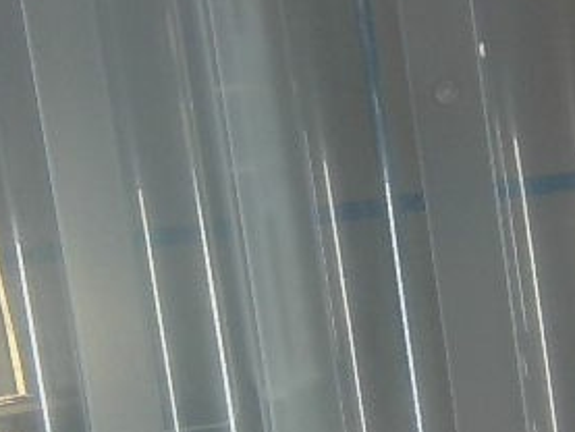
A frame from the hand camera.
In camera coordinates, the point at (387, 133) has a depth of 49.2 cm.
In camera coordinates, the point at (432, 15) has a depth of 48.5 cm.
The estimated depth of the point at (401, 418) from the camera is 50.5 cm.
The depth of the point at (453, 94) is 48.8 cm.
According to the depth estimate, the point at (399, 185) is 49.4 cm from the camera.
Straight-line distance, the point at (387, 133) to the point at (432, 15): 6.5 cm.
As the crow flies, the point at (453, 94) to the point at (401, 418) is 17.1 cm.
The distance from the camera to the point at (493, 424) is 50.3 cm.
